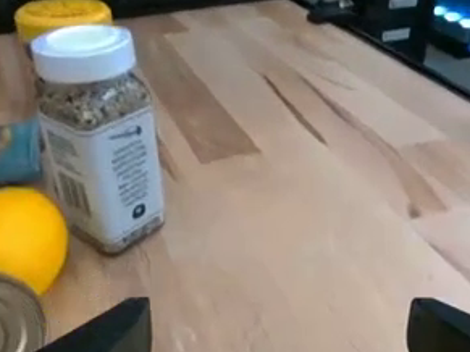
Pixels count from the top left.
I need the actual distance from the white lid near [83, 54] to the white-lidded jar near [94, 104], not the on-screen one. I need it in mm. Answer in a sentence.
The actual distance between the white lid near [83, 54] and the white-lidded jar near [94, 104] is close to 22mm.
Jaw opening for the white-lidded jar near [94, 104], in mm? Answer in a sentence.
The white-lidded jar near [94, 104] is approximately 54mm in width.
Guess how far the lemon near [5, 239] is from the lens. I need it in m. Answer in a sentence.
In camera coordinates, the lemon near [5, 239] has a depth of 0.231m.
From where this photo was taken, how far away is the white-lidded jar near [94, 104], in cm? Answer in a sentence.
In camera coordinates, the white-lidded jar near [94, 104] has a depth of 23.3cm.
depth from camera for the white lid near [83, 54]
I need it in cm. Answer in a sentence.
The distance from the camera to the white lid near [83, 54] is 22.3cm.
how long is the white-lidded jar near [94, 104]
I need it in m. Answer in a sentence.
The length of the white-lidded jar near [94, 104] is about 0.112m.
